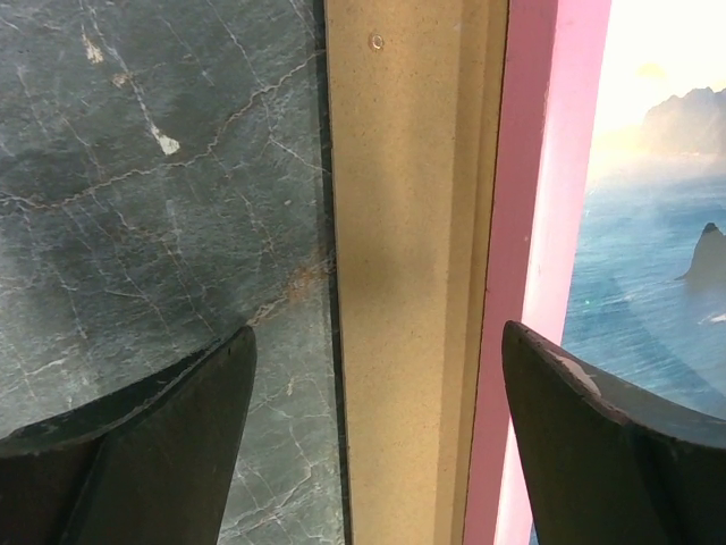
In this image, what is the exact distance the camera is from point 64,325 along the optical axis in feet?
0.433

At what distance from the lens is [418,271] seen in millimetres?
167

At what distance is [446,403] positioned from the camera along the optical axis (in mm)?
192

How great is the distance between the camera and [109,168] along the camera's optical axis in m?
0.124

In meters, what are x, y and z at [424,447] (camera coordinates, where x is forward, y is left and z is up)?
(0.196, -0.025, -0.071)

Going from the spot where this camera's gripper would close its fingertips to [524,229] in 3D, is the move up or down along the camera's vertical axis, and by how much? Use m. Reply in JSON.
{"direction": "up", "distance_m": 0.033}

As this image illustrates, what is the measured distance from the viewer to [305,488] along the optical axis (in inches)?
7.18

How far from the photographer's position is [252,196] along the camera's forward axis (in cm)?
14.1

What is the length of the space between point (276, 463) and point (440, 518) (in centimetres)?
8.7

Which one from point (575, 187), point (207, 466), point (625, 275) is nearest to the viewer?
point (207, 466)

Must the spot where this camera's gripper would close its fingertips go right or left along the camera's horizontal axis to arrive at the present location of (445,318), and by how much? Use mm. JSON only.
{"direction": "right", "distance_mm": 26}

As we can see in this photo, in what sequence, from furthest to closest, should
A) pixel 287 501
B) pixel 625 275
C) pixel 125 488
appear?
1. pixel 625 275
2. pixel 287 501
3. pixel 125 488

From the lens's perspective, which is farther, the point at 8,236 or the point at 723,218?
the point at 723,218

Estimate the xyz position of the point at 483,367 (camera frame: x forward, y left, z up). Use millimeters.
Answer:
(187, -47, -37)

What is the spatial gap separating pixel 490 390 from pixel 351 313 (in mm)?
65

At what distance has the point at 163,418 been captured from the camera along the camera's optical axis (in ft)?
0.289

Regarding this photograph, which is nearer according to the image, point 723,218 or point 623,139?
point 623,139

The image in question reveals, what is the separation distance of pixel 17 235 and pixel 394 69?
10.6 cm

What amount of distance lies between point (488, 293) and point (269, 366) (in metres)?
0.081

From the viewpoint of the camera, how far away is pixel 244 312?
0.151 m

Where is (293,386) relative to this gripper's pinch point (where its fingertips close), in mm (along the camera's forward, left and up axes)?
(17, 27, -19)

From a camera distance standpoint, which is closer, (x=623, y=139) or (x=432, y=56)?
(x=432, y=56)

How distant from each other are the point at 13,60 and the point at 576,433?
0.141 m

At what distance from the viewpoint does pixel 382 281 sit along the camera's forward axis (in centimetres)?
16.3

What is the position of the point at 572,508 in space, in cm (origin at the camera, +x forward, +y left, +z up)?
(9.2, -4.0, -4.5)

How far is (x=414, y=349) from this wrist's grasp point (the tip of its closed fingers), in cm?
3.3

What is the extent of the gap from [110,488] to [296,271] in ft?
0.292
